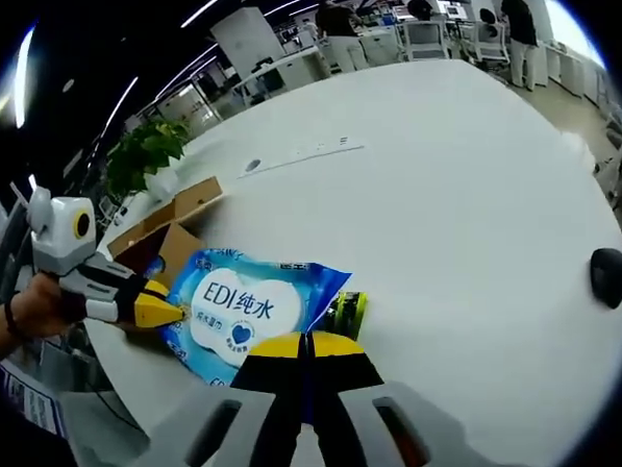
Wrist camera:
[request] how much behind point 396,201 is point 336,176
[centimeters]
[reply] 7.3 centimetres
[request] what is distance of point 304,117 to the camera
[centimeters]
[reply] 53.5 centimetres
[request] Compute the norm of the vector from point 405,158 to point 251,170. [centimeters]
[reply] 32.0 centimetres
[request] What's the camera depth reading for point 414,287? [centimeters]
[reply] 18.9 centimetres
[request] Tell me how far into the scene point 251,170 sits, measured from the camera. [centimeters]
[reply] 45.9 centimetres
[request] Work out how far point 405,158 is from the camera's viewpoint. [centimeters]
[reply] 29.4 centimetres
